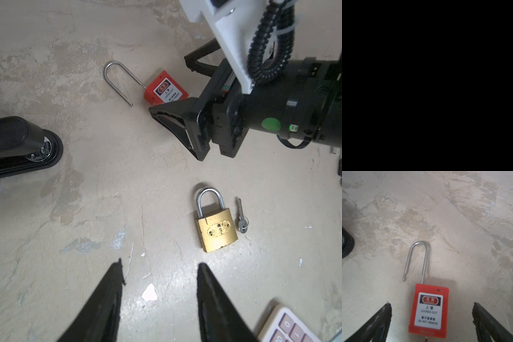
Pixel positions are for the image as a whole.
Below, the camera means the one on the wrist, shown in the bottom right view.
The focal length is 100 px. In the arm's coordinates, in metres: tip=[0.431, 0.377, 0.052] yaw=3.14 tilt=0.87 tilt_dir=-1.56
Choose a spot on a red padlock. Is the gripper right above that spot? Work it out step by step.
Red padlock: pixel (429, 310)
Going straight down, the gripper lands at: (431, 309)
Offset right in the image ≈ -0.003 m
Offset up in the image ≈ -0.001 m
Image right, in the arm's axes = (cos(yaw), sin(yaw)) = (cos(3.14), sin(3.14)) = (-1.000, 0.002)
Image up, in the arm's axes = (-sin(yaw), cos(yaw)) = (-0.002, -1.000)
Move = offset right × image right + offset up × image up = -0.003 × (-1.000, 0.002) + (-0.001) × (-0.002, -1.000) = (0.003, 0.001) m
Goal = tip + move = (0.431, 0.377) + (0.003, 0.001) = (0.434, 0.378) m
Length of the move = √(0.003² + 0.001²) = 0.003 m
Lined up (within 0.02 m)? 0.003 < 0.02, so yes
